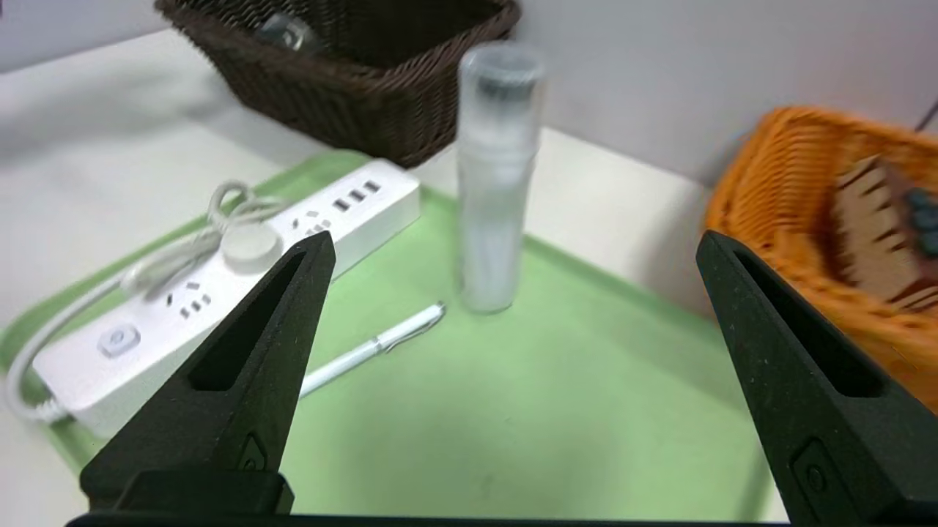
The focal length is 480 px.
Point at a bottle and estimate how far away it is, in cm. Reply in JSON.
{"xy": [500, 66], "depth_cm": 19.9}
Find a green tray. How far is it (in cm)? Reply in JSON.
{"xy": [555, 410], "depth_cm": 25.5}
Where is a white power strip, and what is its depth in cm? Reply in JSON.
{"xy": [108, 363], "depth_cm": 22.7}
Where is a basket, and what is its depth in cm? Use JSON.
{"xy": [363, 94], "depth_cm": 32.5}
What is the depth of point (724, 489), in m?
0.227
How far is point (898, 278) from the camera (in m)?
0.270
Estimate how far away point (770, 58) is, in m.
0.339
